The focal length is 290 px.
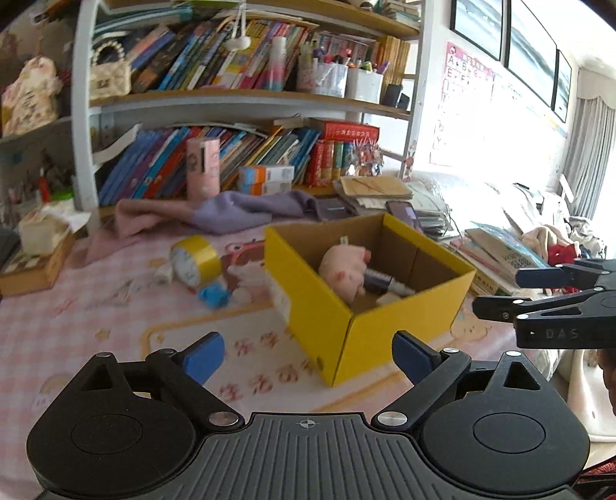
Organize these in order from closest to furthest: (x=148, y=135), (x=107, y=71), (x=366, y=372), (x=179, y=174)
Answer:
1. (x=366, y=372)
2. (x=107, y=71)
3. (x=148, y=135)
4. (x=179, y=174)

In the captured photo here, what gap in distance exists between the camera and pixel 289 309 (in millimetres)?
393

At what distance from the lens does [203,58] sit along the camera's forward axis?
0.556m

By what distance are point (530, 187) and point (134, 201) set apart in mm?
2796

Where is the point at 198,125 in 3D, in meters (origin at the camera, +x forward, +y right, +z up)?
(0.656, -0.294, 0.368)

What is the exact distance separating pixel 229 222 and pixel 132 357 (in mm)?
384

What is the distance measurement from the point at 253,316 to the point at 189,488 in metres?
0.392

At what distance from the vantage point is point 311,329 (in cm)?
34.5

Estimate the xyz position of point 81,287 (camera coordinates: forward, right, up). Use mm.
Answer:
(412, -426, -40)

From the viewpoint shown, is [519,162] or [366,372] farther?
[519,162]

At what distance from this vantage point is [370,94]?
71.3 cm

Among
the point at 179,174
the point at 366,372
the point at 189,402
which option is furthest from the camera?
the point at 179,174

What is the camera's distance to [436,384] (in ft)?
0.237

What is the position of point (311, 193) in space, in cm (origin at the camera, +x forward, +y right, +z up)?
(84.1, 0.4, 21.5)

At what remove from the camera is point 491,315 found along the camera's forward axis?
17.9cm

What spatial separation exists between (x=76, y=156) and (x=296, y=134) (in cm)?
62.8

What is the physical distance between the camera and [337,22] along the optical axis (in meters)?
0.624

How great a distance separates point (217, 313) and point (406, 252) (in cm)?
33.5

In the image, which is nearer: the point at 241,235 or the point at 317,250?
the point at 317,250

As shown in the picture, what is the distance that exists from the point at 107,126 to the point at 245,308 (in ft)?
2.515

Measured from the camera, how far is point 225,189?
0.754 metres

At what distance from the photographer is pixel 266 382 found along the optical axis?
0.325 meters

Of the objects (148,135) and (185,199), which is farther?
(185,199)
